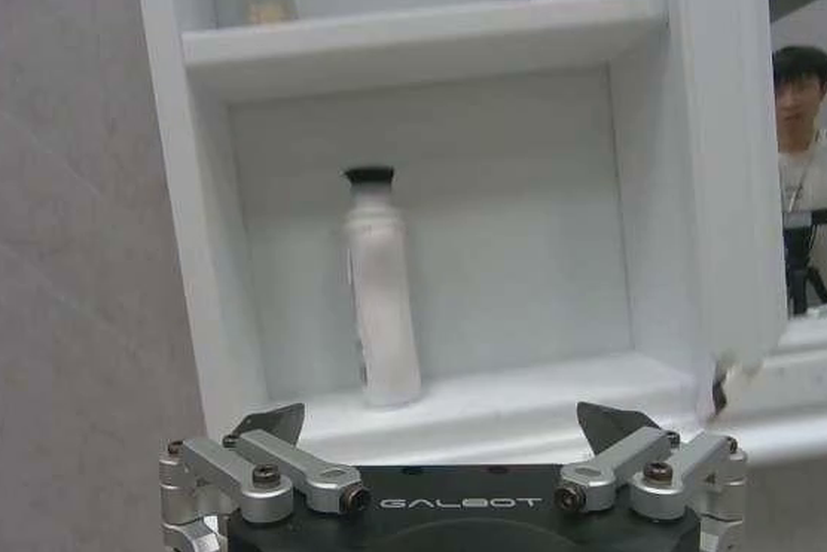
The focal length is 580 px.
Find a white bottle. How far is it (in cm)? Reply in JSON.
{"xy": [374, 220], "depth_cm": 34.7}
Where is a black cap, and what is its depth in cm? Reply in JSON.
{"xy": [365, 174], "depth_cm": 35.1}
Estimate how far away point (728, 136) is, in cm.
30.4
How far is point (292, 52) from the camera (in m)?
0.31
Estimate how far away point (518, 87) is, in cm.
40.5
